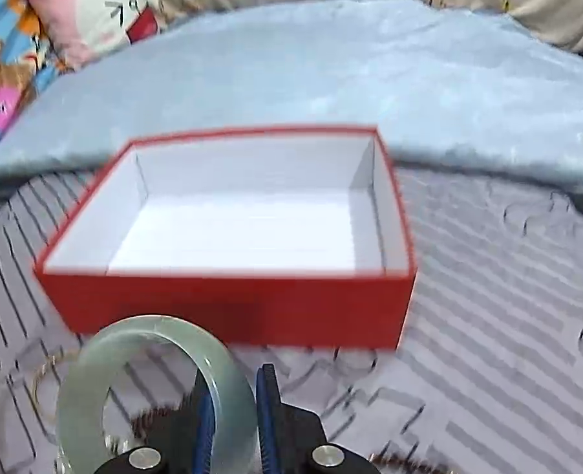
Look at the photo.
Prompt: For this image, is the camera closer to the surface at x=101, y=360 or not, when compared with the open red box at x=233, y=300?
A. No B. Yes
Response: B

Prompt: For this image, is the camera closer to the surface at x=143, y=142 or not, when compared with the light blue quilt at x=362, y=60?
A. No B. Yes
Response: B

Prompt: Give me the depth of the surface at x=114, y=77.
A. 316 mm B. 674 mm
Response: B

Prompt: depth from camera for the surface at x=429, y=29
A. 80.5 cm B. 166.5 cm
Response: A

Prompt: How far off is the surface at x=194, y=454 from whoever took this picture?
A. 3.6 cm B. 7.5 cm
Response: B

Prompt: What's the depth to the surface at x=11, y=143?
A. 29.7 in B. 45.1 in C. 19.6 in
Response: C

